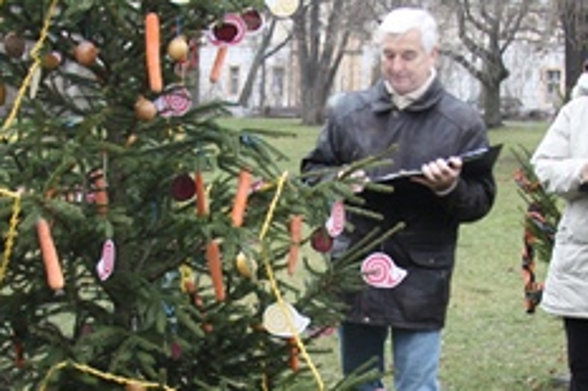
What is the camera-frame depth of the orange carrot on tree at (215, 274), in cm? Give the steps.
Opposite edges: (211, 239), (220, 302)
Physical size parallel to the image plane ≈ 20.4 cm
Size in the image = √((220 − 211)² + (302 − 239)²) = 64 px
Focal length ≈ 1380 px
Depth = focal length × physical size ÷ size in the image = 1380 × 20.4 ÷ 64 = 439.9 cm
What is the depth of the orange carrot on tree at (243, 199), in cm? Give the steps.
Opposite edges: (247, 171), (236, 227)
Physical size parallel to the image plane ≈ 18.2 cm
Size in the image = √((247 − 236)² + (227 − 171)²) = 57 px
Depth = focal length × physical size ÷ size in the image = 1380 × 18.2 ÷ 57 = 440.6 cm
